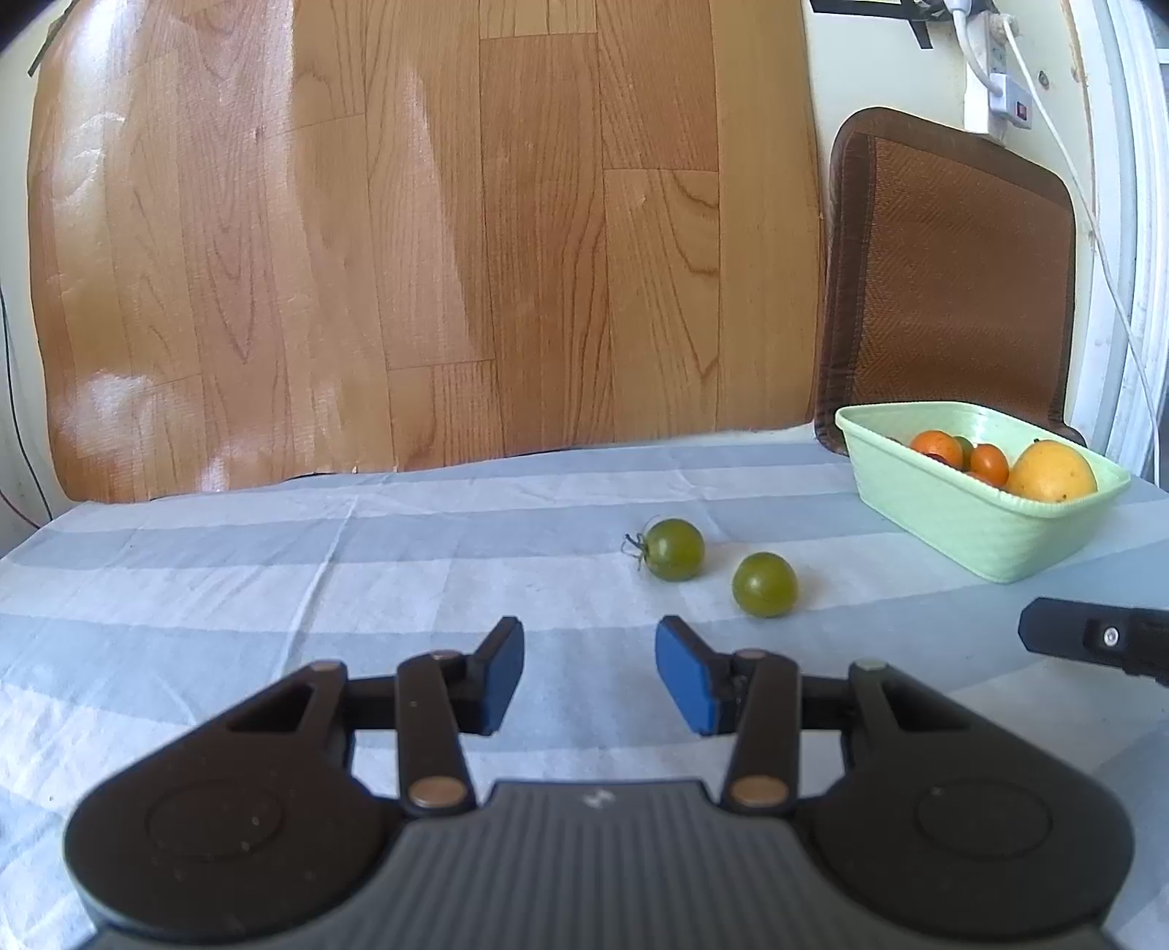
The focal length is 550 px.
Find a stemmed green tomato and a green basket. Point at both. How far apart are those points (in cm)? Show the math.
Stemmed green tomato: at (674, 550), depth ≈ 24.0 cm
Green basket: at (950, 526), depth ≈ 24.4 cm
Gap across the image ≈ 15.2 cm
Depth gap = 24.4 − 24.0 = 0.4 cm
Distance = √(gap across the image² + depth gap²) = √(15.2² + 0.4²) = 15.2 cm
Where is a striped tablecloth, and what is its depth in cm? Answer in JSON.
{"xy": [366, 556], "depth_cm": 27.5}
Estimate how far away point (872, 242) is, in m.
0.38
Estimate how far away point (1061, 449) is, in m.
0.23
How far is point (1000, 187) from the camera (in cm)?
34.8
